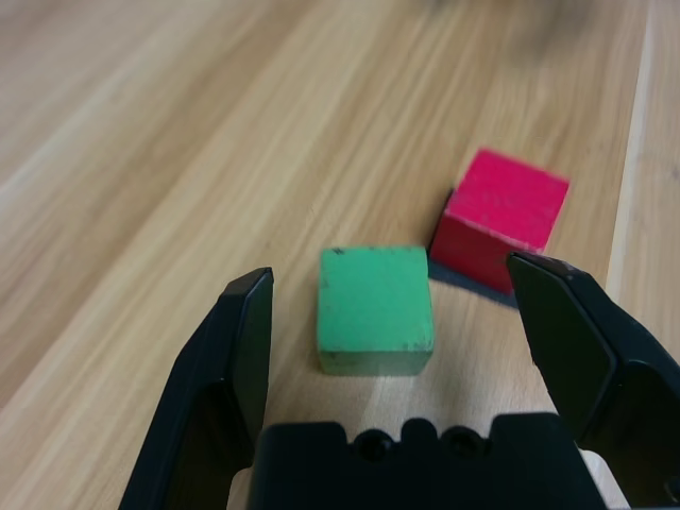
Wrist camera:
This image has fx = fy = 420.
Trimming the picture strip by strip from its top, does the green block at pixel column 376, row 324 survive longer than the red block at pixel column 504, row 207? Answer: Yes.
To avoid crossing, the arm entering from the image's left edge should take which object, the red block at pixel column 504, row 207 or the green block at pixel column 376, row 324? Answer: The green block.
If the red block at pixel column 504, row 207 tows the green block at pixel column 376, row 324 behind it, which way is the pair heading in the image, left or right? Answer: Right.
